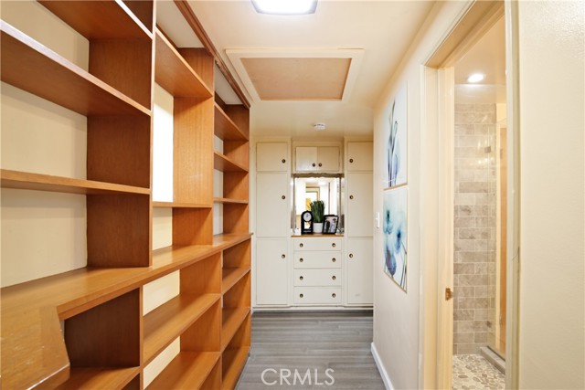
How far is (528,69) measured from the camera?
747 mm

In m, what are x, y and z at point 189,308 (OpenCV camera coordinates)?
(-0.55, 0.61, 1.50)

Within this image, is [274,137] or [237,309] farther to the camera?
[274,137]

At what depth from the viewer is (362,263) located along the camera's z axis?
12.7 ft

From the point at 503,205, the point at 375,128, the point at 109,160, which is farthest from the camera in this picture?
the point at 375,128

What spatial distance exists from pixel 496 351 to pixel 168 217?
2.87 m

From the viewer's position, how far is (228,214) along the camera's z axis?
267 centimetres

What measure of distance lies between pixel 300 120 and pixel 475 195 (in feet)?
6.16

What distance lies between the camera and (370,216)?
3908mm

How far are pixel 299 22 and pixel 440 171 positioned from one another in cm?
106

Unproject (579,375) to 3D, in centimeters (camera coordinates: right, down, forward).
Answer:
(61, 39, 60)

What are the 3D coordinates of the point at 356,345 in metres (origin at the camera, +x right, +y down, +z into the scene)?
(0.66, 1.55, 2.88)

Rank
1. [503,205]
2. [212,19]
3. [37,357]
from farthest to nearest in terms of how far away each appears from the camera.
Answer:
[503,205] → [212,19] → [37,357]

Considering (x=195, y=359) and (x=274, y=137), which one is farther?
(x=274, y=137)

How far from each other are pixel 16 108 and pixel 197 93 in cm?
102

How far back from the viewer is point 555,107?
0.66 m

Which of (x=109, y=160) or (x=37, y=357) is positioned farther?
(x=109, y=160)

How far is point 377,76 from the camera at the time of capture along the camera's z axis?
204cm

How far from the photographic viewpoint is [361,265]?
3.87 metres

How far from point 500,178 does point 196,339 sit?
261cm

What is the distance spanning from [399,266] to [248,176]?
157cm

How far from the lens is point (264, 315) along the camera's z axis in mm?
3730

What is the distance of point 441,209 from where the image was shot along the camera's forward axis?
1465mm
